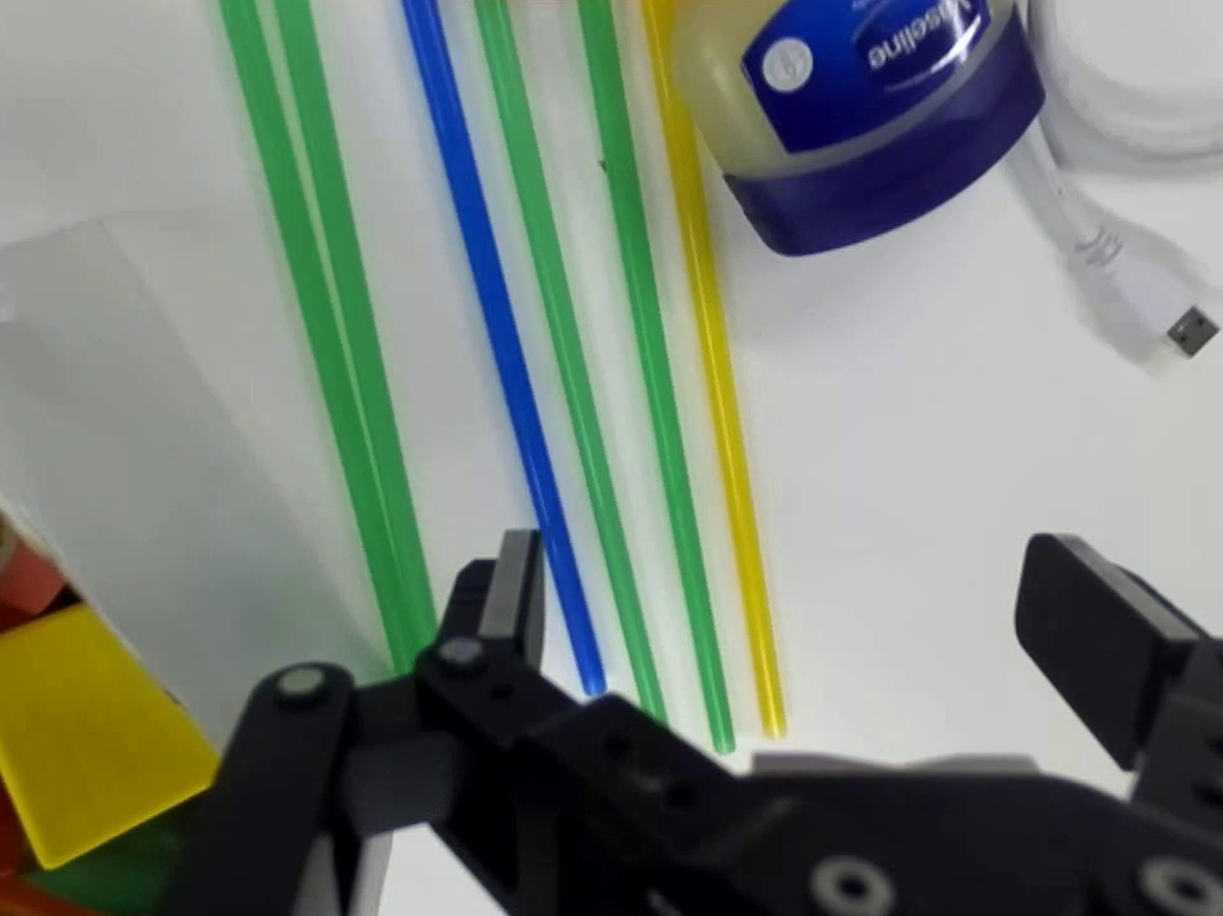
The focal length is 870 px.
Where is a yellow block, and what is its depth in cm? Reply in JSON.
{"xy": [104, 754], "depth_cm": 18.8}
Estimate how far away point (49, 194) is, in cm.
22.2
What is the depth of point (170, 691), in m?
0.169
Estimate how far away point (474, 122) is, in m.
0.222
